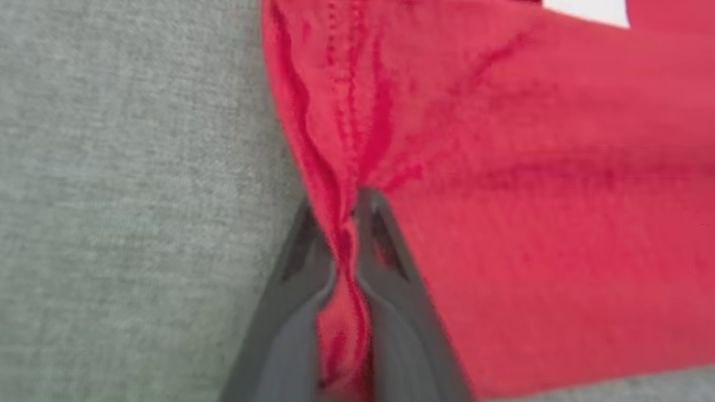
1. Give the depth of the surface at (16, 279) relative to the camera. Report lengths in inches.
3 inches
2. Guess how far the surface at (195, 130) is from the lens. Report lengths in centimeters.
10 centimeters
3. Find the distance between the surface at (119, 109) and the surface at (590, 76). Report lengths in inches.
4 inches
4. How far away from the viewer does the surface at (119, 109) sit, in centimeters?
10 centimeters
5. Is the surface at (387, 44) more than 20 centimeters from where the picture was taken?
nope
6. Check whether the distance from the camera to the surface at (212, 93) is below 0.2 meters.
yep
